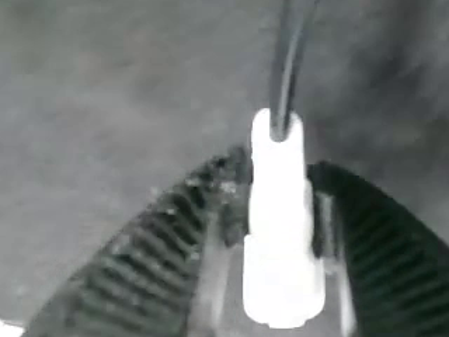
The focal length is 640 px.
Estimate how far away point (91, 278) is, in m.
0.10
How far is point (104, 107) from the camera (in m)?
0.14
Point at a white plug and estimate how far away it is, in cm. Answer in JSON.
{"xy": [284, 271], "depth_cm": 12.2}
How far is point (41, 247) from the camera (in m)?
0.20
